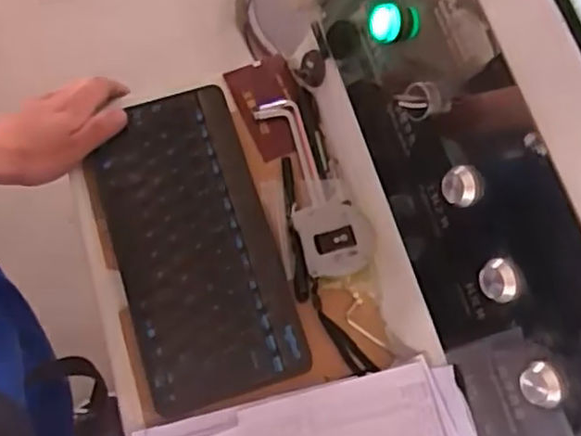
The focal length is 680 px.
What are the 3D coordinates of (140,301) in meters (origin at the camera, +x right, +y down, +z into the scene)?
(-0.130, 0.072, 0.580)

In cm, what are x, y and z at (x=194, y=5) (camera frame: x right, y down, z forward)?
(-25.4, -56.0, 176.9)

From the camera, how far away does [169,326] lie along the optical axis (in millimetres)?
570

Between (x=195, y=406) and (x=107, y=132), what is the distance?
25.7cm

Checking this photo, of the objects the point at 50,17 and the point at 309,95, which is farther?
the point at 50,17

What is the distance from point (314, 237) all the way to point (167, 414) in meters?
0.195

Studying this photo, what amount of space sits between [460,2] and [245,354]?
0.324 m

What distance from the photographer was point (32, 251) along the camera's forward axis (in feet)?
4.689

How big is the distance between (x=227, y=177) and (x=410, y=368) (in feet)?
0.761

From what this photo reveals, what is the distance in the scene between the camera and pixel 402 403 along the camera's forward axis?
55.9 cm

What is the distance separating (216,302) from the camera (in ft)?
1.897

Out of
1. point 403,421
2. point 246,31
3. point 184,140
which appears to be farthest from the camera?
point 246,31

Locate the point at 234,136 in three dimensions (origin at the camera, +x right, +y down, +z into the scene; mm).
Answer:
(-54, -79, 654)

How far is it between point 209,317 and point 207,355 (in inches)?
1.24

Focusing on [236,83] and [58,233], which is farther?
[58,233]

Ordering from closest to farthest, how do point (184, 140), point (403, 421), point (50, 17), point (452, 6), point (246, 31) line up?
point (452, 6) < point (403, 421) < point (184, 140) < point (246, 31) < point (50, 17)

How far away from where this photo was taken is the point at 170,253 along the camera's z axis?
1.941ft

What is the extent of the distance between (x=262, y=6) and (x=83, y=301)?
81.6 centimetres

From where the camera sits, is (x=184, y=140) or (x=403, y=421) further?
(x=184, y=140)

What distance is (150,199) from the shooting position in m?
0.610

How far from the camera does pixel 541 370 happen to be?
17.91 inches

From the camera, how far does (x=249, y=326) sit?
1.884 ft

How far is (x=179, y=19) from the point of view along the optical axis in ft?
5.901
